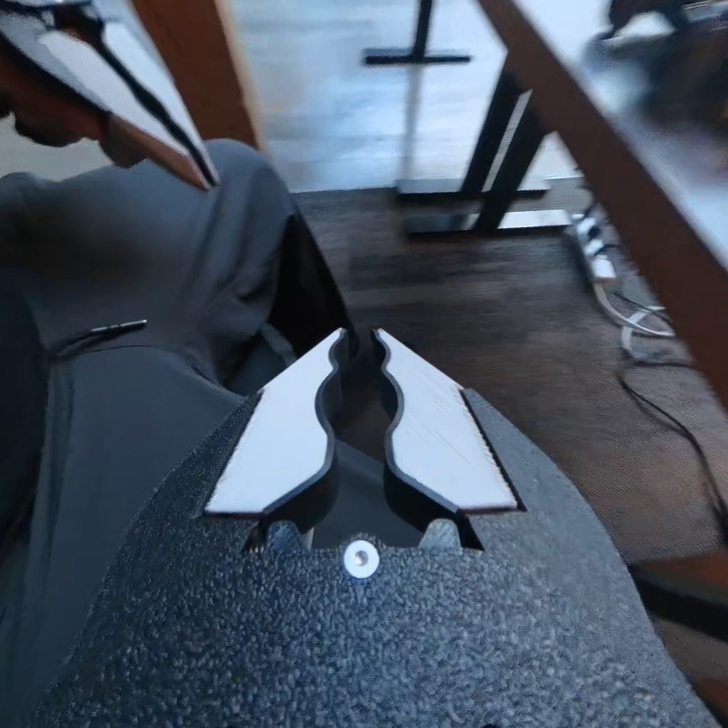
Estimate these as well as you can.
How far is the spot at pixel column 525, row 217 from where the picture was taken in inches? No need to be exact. 42
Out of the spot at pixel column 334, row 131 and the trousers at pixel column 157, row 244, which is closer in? trousers at pixel column 157, row 244
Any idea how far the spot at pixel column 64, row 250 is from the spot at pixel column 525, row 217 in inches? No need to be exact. 48
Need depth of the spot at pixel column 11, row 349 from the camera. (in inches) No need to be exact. 7
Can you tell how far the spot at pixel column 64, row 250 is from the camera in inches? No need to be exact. 10
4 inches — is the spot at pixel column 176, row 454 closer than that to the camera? No
